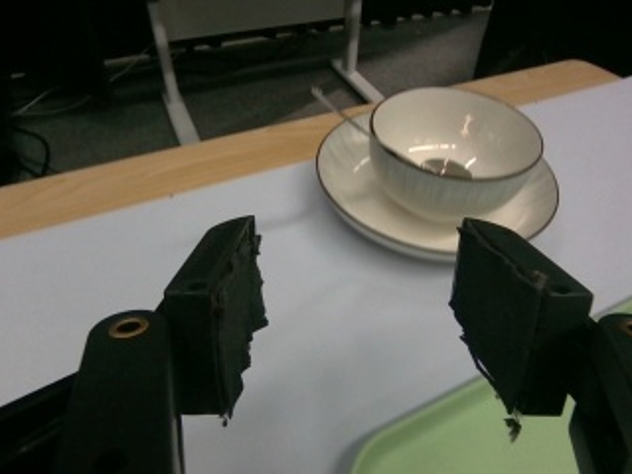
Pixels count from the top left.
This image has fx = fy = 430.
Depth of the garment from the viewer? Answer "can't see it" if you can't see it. can't see it
The surface at column 220, row 247 further away than the surface at column 212, row 127? (Y/N) N.
I need to know: is the surface at column 281, row 277 nearer the camera than the surface at column 518, row 309 is? (Y/N) N.
Where in the image do you see a bowl, and how far from the camera (in centimeters)? Answer "can't see it" if you can't see it. column 455, row 147, 33.8 centimetres
